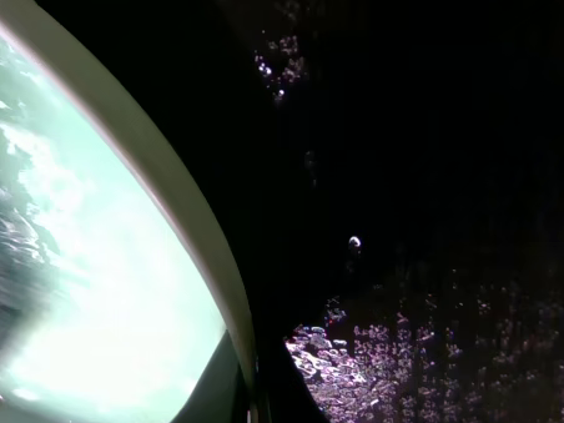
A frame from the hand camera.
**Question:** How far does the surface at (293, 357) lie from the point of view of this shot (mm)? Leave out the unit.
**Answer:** 105

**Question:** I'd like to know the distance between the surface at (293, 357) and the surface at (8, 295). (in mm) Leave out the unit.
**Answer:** 90

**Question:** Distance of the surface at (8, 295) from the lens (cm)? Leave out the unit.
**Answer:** 11.8

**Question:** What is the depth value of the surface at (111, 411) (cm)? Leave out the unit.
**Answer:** 13.5

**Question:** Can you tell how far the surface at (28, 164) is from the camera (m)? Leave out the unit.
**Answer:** 0.088

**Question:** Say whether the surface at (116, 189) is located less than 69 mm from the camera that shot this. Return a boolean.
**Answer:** false

